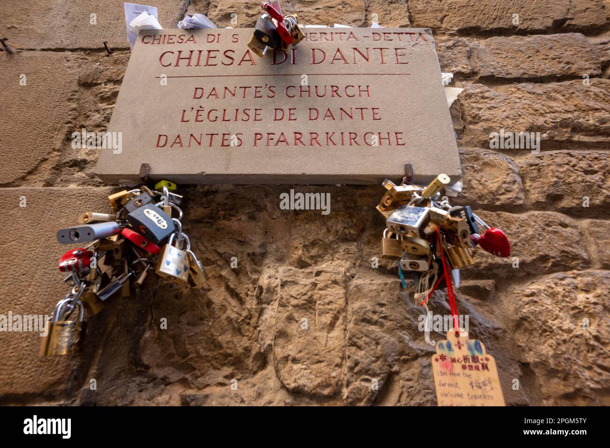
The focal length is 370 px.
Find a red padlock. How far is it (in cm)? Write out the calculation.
Location: (140, 241)
Edge pixels: (122, 230), (158, 251)
Apparent size = √((158 - 122)² + (251 - 230)²) = 42 px
Actual size ≈ 4.9 cm
Distance from the camera = focal length · actual size / apparent size = 370 · 4.9 / 42 = 43.2 cm
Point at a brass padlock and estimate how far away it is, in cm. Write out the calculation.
Location: (64, 332)
Edge pixels: (53, 355), (77, 287)
Apparent size = √((77 - 53)² + (355 - 287)²) = 72 px
Actual size ≈ 7.7 cm
Distance from the camera = focal length · actual size / apparent size = 370 · 7.7 / 72 = 39.6 cm
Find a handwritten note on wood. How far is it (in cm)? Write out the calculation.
Location: (465, 373)
Edge pixels: (443, 340), (487, 405)
Apparent size = √((487 - 443)² + (405 - 340)²) = 78 px
Actual size ≈ 8.2 cm
Distance from the camera = focal length · actual size / apparent size = 370 · 8.2 / 78 = 38.9 cm
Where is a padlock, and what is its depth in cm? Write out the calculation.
Location: (87, 232)
Edge pixels: (57, 237), (118, 227)
Apparent size = √((118 - 57)² + (237 - 227)²) = 62 px
Actual size ≈ 6.8 cm
Distance from the camera = focal length · actual size / apparent size = 370 · 6.8 / 62 = 40.6 cm
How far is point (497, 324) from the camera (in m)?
0.46
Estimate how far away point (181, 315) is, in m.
0.48
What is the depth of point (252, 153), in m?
0.52
